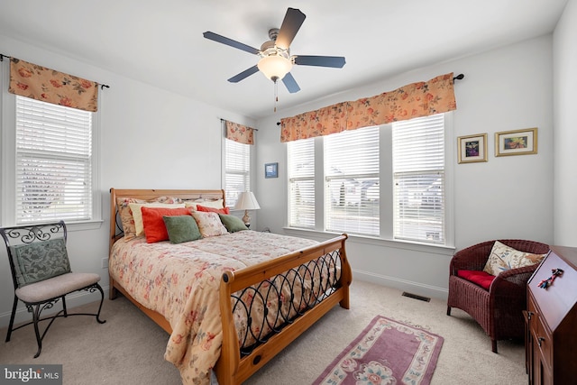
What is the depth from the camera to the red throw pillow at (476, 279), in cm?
214.6
